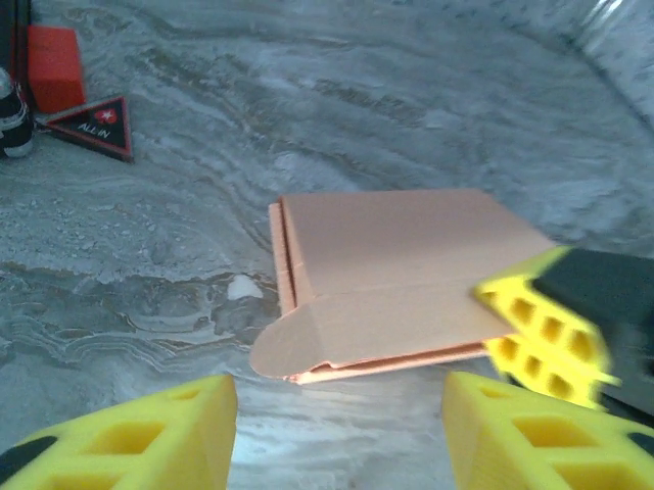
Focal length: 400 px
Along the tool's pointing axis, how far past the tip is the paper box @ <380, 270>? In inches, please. I'd say 3.7 inches.
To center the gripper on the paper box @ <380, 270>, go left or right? Right, judging by the image.
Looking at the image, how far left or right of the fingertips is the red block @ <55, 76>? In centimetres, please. Approximately 19.1 centimetres left.
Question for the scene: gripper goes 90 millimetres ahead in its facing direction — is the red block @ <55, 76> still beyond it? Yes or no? Yes.
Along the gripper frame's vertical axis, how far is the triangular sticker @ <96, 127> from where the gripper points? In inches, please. Shift 1.0 inches up.
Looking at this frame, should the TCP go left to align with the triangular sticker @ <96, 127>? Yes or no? Yes.
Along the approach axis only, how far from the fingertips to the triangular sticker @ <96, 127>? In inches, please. 8.6 inches forward.
